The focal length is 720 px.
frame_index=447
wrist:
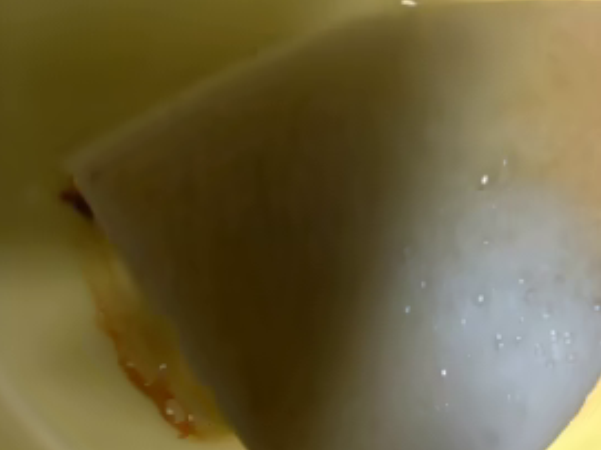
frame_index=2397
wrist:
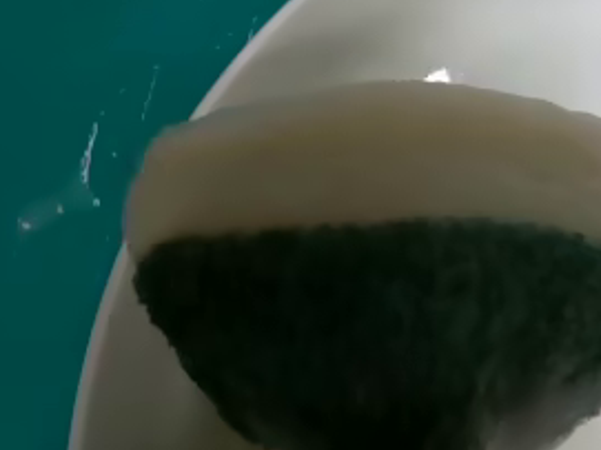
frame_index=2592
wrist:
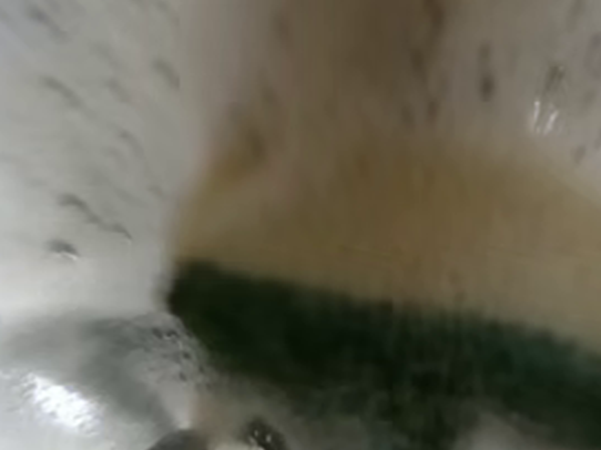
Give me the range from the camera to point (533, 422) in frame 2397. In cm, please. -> 7.1 cm
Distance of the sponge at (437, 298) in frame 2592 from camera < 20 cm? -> Yes
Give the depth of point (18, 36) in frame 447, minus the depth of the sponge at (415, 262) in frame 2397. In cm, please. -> 3.6 cm
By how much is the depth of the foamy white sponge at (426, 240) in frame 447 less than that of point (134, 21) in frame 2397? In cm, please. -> 4.5 cm
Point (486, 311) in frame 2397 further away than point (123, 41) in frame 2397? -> No
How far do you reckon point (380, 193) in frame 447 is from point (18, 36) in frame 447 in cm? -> 5.9 cm
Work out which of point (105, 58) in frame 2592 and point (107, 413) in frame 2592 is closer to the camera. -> Point (105, 58) in frame 2592
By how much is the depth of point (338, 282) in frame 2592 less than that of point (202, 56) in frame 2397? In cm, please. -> 3.2 cm
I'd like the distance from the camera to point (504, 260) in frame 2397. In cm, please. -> 6.8 cm
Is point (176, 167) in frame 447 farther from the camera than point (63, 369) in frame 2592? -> No
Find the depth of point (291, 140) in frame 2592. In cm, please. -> 7.8 cm
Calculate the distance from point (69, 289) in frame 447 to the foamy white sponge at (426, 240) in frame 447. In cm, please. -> 6.3 cm
